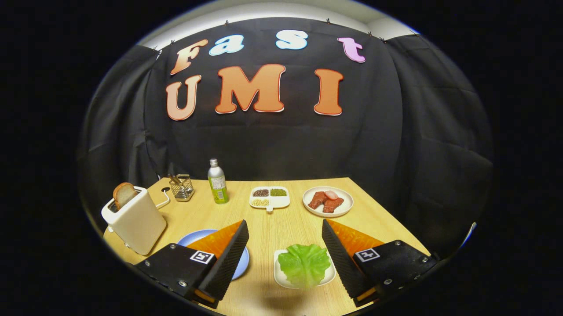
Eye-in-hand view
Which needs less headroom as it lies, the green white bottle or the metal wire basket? metal wire basket
